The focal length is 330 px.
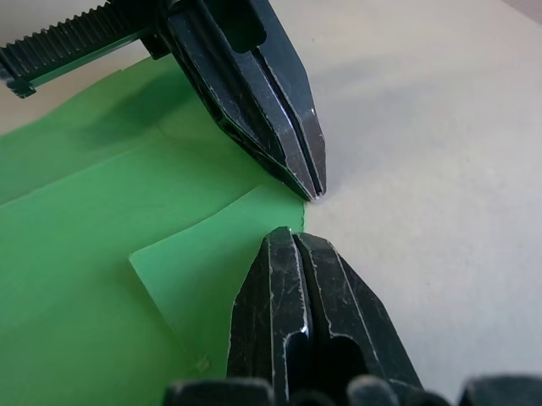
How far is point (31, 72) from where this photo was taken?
10.1cm

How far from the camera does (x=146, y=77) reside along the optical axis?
13.9 cm

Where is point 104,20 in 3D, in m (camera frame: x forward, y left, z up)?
(0.102, 0.052, 0.056)

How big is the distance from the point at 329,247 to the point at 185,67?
0.241 ft

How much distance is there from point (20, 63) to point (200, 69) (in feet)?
0.18

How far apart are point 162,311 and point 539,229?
124mm

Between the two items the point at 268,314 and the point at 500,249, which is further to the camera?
the point at 500,249

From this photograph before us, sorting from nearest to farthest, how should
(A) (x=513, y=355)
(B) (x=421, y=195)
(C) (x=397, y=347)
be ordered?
(C) (x=397, y=347) → (A) (x=513, y=355) → (B) (x=421, y=195)

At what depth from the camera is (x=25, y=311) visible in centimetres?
8.9

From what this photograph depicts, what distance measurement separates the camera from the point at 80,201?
0.365ft

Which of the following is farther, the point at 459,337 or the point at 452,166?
the point at 452,166

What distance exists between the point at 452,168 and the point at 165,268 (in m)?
0.11

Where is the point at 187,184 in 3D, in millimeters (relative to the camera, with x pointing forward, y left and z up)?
(117, 29, 5)

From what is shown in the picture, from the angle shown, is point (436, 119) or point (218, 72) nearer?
point (218, 72)

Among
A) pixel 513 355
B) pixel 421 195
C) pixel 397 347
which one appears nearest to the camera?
pixel 397 347

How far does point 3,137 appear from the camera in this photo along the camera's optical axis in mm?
125

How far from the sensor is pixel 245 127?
0.338 ft

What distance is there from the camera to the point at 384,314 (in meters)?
0.07

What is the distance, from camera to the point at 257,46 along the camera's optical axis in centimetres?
9.9

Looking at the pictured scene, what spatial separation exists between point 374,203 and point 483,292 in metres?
0.04

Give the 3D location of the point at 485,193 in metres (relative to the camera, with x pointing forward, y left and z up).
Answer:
(0.119, -0.078, 0.003)

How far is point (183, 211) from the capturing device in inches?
4.32

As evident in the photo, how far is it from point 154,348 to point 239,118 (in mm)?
69
